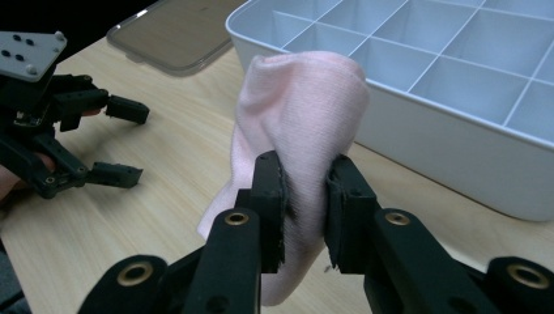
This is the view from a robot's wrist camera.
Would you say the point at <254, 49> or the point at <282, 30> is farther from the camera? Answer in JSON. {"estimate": "point at <282, 30>"}
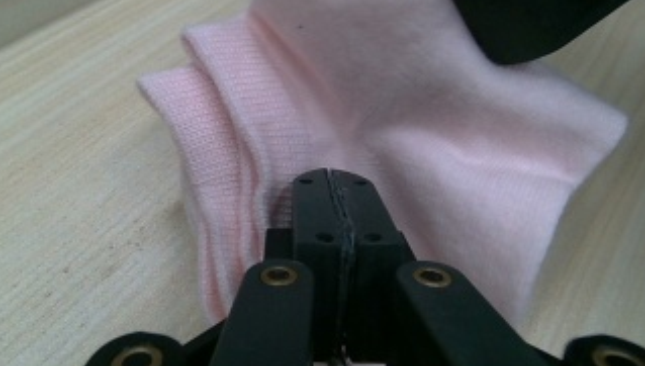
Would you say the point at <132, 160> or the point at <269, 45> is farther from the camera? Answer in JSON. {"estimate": "point at <132, 160>"}
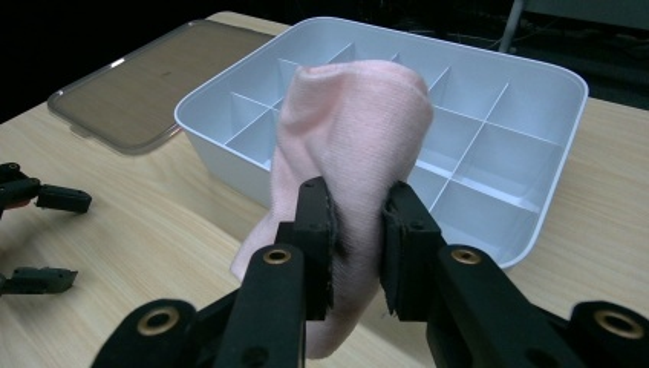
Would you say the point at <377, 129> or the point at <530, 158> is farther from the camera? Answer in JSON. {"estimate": "point at <530, 158>"}
